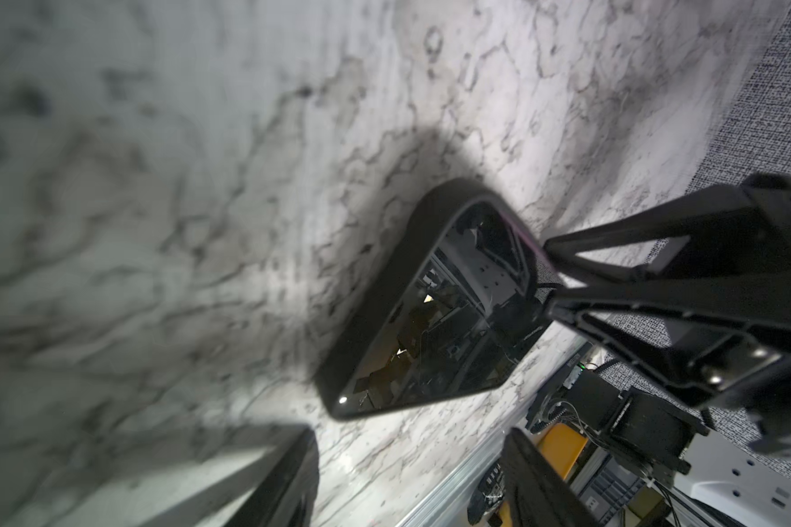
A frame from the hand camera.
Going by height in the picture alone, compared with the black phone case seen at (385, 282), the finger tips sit lower.
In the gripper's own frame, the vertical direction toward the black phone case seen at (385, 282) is up.
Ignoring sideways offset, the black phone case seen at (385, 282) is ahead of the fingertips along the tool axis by 0.5 inches.
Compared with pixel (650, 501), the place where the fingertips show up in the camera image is higher.
